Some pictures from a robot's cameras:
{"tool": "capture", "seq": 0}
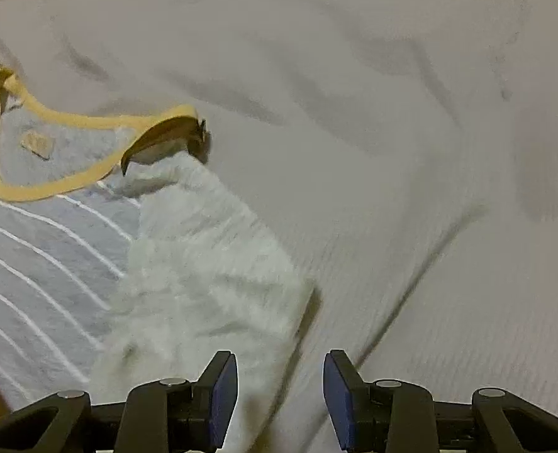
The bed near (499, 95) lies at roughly 23.9 centimetres from the camera.
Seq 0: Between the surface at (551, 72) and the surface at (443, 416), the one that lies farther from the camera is the surface at (551, 72).
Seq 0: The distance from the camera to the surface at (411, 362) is 18.1 centimetres.
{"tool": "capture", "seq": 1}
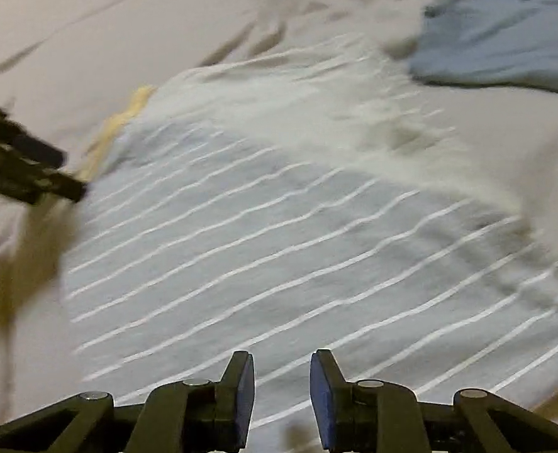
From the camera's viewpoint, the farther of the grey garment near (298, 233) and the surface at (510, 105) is the surface at (510, 105).
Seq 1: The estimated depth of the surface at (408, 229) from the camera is 21.6 centimetres.
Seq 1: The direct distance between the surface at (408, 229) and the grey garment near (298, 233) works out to 5.5 centimetres.
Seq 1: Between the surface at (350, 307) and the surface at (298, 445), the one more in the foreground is the surface at (298, 445).
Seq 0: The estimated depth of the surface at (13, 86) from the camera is 36.1 centimetres.
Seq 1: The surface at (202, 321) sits 22.0 centimetres from the camera.
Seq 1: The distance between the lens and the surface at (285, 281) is 22.0 centimetres.
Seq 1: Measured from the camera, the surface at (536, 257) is 19.6 centimetres away.
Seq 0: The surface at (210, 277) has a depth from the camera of 21.4 centimetres.
